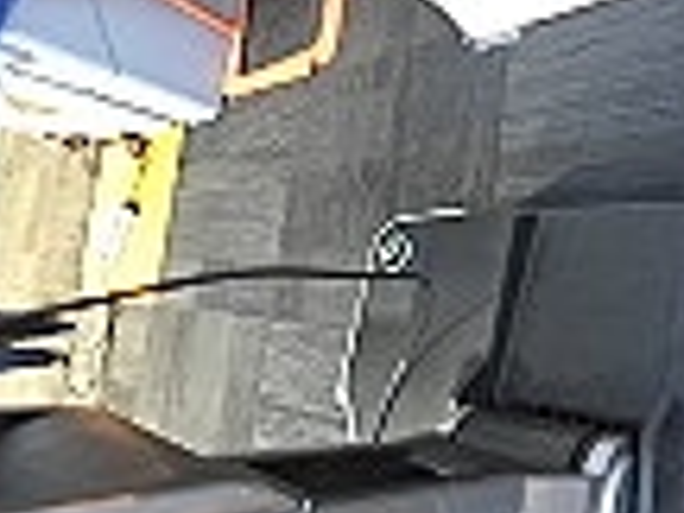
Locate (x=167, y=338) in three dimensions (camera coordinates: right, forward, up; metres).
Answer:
(-0.521, 1.724, -0.250)

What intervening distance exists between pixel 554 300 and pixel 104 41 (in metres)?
1.327

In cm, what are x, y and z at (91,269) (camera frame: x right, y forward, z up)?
(-92.4, 215.5, -4.9)

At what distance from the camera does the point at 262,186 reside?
1500mm

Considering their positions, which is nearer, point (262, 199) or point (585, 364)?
point (585, 364)

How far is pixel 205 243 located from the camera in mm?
1658

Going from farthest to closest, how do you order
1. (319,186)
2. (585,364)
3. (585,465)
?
(319,186), (585,364), (585,465)

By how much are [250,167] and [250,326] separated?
0.435 metres

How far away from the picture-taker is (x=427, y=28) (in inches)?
46.26

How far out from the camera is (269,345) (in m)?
1.391

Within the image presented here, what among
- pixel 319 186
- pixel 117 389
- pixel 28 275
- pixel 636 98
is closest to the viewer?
pixel 636 98

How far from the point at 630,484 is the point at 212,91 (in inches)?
60.30

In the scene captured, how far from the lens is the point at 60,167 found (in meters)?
2.594

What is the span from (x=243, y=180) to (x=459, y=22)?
75.9 centimetres

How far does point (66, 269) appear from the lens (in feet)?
7.697

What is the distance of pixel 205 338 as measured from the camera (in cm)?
158.5

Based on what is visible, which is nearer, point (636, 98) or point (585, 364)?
point (585, 364)

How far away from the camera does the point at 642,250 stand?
0.579 metres

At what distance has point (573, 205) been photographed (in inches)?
34.79

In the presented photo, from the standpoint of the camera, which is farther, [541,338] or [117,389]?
[117,389]

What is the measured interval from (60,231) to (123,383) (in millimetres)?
917

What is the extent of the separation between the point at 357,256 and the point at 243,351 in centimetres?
45.7

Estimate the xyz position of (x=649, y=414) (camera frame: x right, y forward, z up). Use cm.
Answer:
(29.9, 50.7, -15.4)
